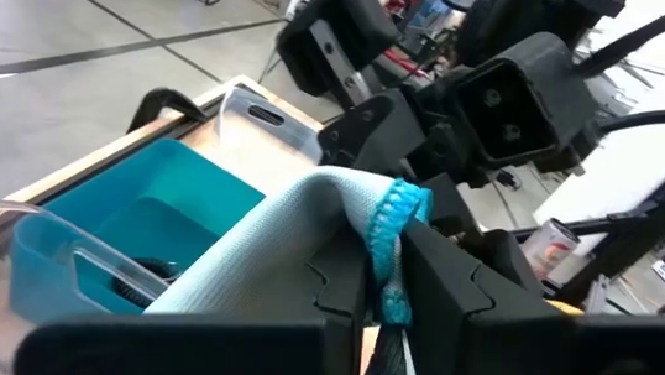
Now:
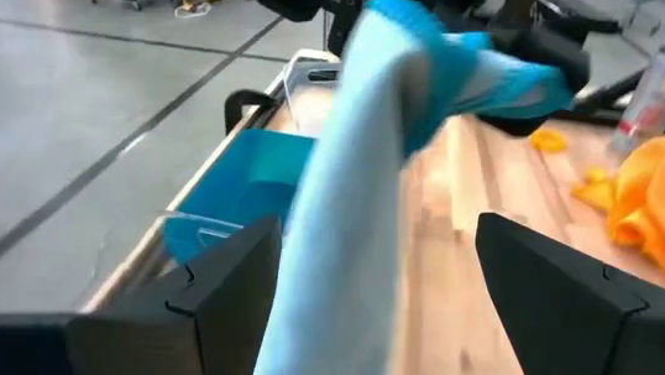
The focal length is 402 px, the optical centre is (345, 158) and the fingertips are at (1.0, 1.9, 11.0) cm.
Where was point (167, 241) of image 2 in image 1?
[14, 244]
